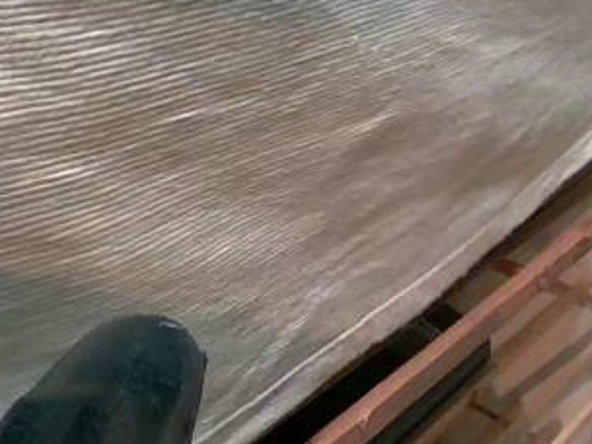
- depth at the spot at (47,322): 17.5 cm.
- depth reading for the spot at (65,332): 17.9 cm.
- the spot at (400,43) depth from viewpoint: 23.1 cm.
